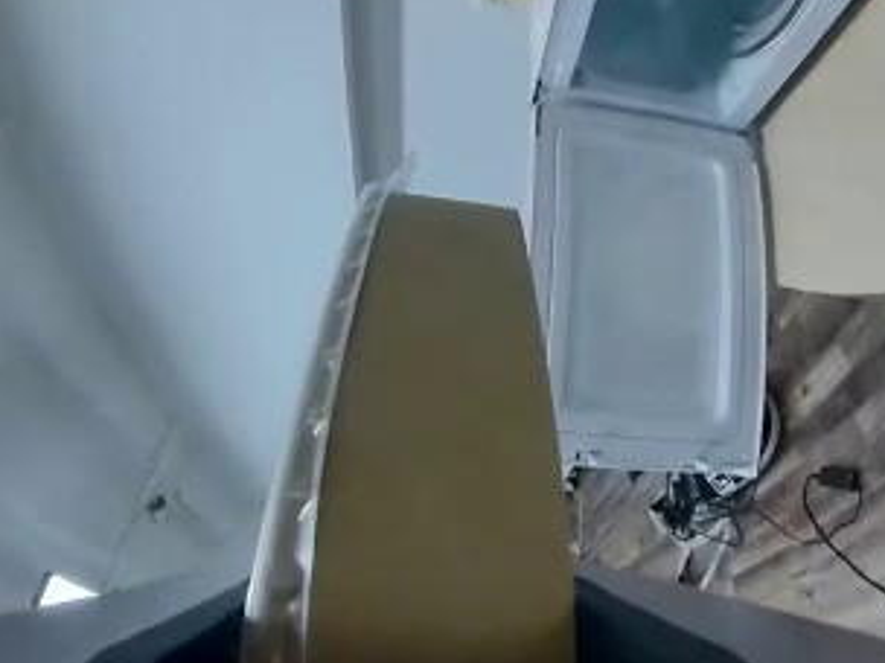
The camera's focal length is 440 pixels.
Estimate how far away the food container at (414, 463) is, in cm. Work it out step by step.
Physical span ≈ 6.2 cm
Edge pixels: (278, 479), (560, 479)
Span in the image = 560 − 278 = 282 px
Depth = focal length × physical span ÷ span in the image = 440 × 6.2 ÷ 282 = 9.7 cm
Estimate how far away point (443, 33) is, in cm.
124.4
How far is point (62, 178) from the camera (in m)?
1.63
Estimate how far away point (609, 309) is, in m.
0.37
